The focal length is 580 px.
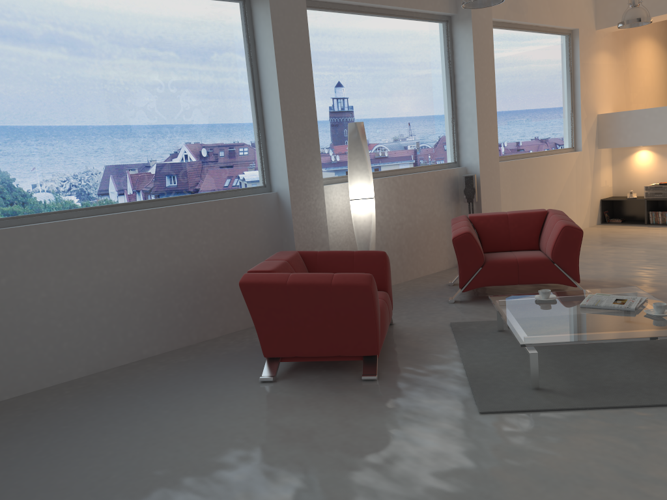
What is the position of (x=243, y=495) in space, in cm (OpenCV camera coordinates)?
(-41, 112, 263)

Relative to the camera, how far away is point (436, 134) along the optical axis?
694cm

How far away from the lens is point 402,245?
6.52 meters

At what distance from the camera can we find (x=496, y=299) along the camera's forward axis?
4.39 m

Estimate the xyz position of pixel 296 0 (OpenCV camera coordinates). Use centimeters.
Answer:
(-33, -223, 518)

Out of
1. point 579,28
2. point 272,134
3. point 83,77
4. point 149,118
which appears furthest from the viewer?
point 579,28

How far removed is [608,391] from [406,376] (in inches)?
47.8

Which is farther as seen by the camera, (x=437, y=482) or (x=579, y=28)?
(x=579, y=28)

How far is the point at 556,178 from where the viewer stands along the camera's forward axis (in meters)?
8.44

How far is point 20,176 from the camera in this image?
418cm

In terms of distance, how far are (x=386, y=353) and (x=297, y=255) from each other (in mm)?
1080

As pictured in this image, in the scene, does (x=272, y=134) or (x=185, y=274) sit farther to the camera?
(x=272, y=134)

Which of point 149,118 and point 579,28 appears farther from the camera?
point 579,28

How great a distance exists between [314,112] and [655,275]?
378 cm

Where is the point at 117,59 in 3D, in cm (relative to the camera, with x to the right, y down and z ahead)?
(-170, -150, 456)

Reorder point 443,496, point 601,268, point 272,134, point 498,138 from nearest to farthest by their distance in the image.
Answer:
point 443,496 < point 272,134 < point 601,268 < point 498,138

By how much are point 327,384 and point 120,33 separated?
3.16 metres

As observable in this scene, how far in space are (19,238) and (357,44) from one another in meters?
3.79

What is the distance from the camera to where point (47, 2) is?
4.22m

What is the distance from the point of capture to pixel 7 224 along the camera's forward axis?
413 cm

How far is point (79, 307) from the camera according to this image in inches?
172

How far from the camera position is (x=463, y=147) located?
23.3 feet

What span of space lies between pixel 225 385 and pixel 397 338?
143 cm
